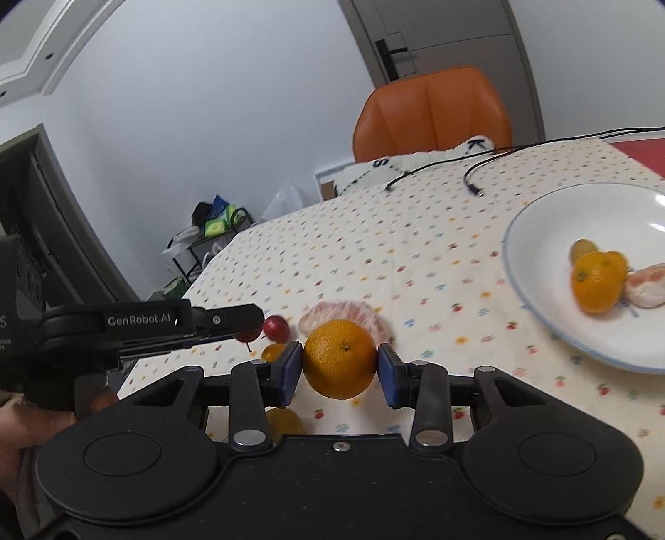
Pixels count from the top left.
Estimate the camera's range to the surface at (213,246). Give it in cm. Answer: 186 centimeters
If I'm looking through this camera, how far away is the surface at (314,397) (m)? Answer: 0.20 meters
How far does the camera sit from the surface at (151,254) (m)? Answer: 2.21 meters
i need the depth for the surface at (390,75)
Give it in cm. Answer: 134 centimeters
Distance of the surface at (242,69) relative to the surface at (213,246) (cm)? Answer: 110 centimeters
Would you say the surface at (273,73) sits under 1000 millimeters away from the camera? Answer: nope
